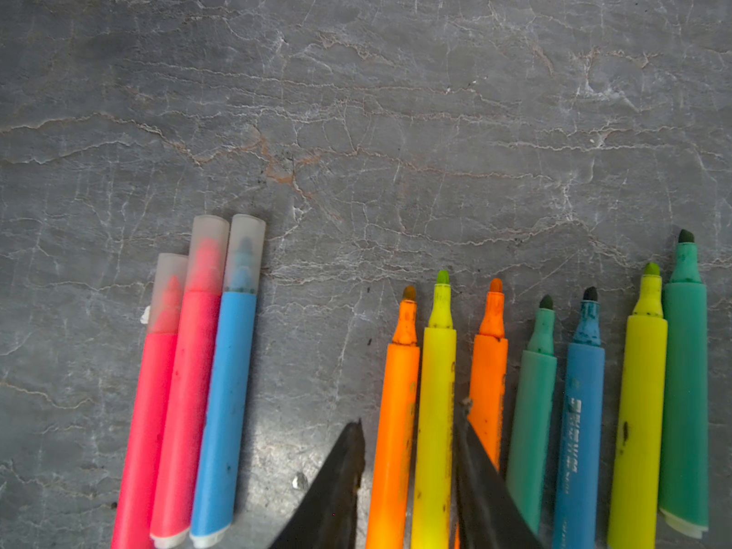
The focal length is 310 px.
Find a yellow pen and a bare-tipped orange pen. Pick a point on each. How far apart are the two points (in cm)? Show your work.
Yellow pen: at (432, 498), depth ~ 12.8 cm
Bare-tipped orange pen: at (389, 500), depth ~ 12.8 cm
Gap across the image ~ 1.8 cm
Depth gap = 12.8 - 12.8 = 0.0 cm
Distance = sqrt(gap across the image**2 + depth gap**2) = sqrt(1.8**2 + 0.0**2) = 1.8 cm
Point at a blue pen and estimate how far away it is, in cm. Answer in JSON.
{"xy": [221, 437], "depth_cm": 13.3}
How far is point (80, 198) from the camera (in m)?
0.168
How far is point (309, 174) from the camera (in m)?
0.169
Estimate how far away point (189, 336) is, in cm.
14.2
